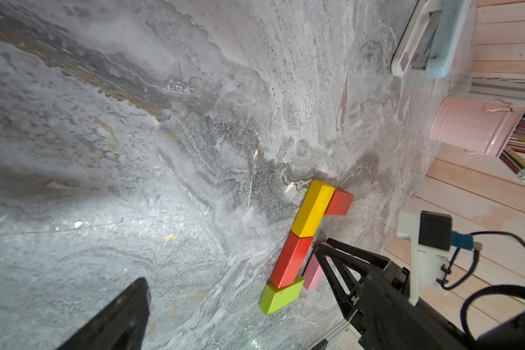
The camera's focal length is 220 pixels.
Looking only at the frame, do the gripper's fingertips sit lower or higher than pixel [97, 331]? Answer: Higher
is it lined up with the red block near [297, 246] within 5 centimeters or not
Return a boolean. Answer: False
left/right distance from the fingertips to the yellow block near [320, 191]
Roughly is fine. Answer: 7 centimeters right
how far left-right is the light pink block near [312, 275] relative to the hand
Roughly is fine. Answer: 7 centimeters right
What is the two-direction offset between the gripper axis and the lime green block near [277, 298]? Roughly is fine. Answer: 2 centimeters right, 15 centimeters down
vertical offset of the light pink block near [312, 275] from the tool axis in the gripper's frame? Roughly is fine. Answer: 17 centimeters down
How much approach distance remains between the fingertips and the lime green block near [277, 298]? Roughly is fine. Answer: Around 9 centimeters
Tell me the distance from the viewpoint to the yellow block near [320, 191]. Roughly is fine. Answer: Around 22 centimeters
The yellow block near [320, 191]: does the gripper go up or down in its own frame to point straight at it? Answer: Down
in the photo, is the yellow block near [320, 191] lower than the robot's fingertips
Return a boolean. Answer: False
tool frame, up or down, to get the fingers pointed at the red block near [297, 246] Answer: Down
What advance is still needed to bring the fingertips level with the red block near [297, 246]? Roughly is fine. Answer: Around 11 centimeters
